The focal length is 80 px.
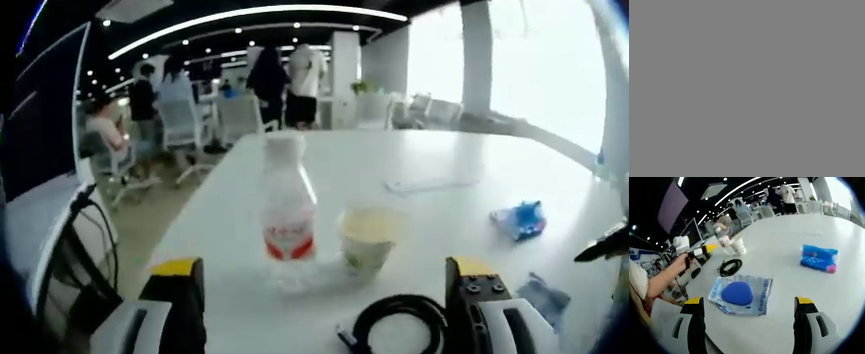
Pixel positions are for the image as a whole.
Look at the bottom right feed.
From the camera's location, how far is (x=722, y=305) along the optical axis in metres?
0.203

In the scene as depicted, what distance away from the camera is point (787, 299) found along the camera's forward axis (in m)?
0.153

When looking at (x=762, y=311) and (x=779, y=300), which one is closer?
(x=762, y=311)

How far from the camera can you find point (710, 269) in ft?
1.420

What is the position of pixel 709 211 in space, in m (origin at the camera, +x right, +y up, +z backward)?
(-2.425, 3.283, -3.668)

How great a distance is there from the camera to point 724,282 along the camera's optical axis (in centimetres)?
27.2

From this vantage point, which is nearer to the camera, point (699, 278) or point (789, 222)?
point (699, 278)

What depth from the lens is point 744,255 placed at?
1.248 feet

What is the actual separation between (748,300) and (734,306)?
0.047 metres

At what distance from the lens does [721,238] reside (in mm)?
385

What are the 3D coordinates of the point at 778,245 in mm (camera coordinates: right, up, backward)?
(137, 87, -332)

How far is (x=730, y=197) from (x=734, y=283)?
560.4cm

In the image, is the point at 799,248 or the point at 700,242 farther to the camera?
the point at 700,242

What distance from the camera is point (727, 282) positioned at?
0.267m

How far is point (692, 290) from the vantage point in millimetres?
357

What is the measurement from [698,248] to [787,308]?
0.361 m

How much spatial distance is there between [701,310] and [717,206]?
18.052ft
